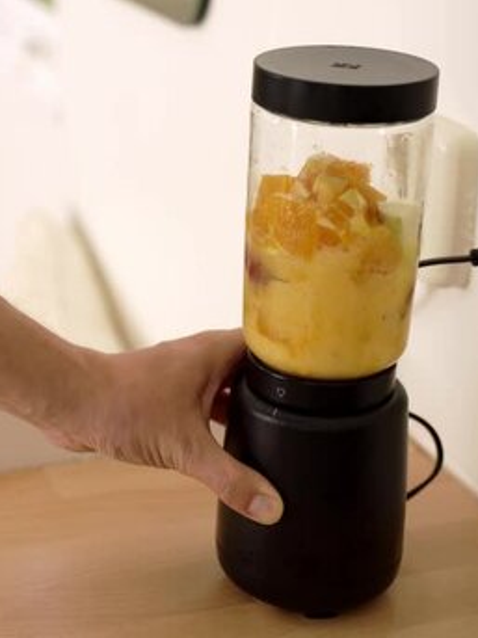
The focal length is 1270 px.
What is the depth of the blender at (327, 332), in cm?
77.6
